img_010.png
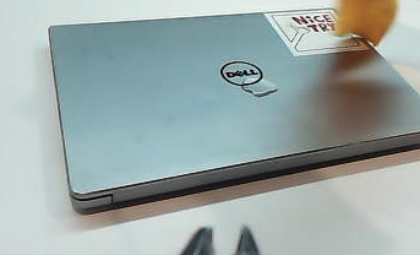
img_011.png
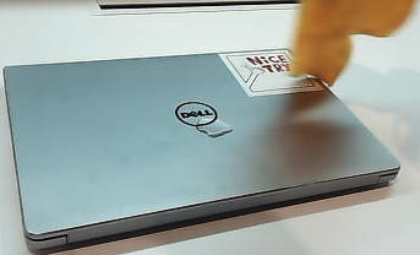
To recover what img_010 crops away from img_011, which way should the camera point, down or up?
Up.
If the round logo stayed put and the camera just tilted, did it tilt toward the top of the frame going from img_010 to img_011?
Yes.
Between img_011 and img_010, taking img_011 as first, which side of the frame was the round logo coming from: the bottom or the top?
The bottom.
